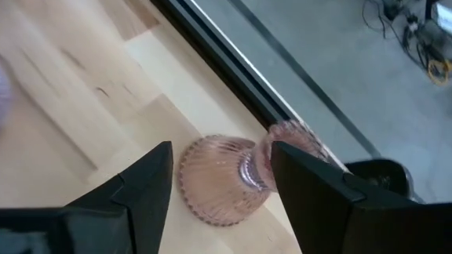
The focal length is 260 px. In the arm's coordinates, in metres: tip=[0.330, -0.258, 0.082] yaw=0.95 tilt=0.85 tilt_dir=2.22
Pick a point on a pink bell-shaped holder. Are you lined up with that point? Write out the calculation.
Pink bell-shaped holder: at (220, 183)
Where the gripper would land, going straight down: (179, 184)
Gap right in the image ≈ 0.021 m
Gap up in the image ≈ -0.001 m
Image right, in the arm's axes = (cos(yaw), sin(yaw)) = (cos(0.95), sin(0.95)) = (0.582, 0.813)
Image up, in the arm's axes = (-sin(yaw), cos(yaw)) = (-0.813, 0.582)
Move = gap right × image right + gap up × image up = 0.021 × (0.582, 0.813) + (-0.001) × (-0.813, 0.582) = (0.013, 0.016) m
Goal = tip + move = (0.330, -0.258) + (0.013, 0.016) = (0.343, -0.242) m
Length of the move = √(0.013² + 0.016²) = 0.021 m
Lined up (within 0.02 m)? 0.021 ≥ 0.02, so no
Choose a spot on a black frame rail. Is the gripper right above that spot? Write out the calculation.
Black frame rail: at (213, 46)
Where the gripper would land, going straight down: (179, 184)
Gap right in the image ≈ 0.020 m
Gap up in the image ≈ 0.114 m
Image right, in the arm's axes = (cos(yaw), sin(yaw)) = (cos(0.95), sin(0.95)) = (0.582, 0.813)
Image up, in the arm's axes = (-sin(yaw), cos(yaw)) = (-0.813, 0.582)
Move = gap right × image right + gap up × image up = 0.020 × (0.582, 0.813) + 0.114 × (-0.813, 0.582) = (-0.081, 0.083) m
Goal = tip + move = (0.330, -0.258) + (-0.081, 0.083) = (0.249, -0.175) m
Length of the move = √((-0.081)² + 0.083²) = 0.116 m
Lined up (within 0.02 m)? 0.116 ≥ 0.02, so no
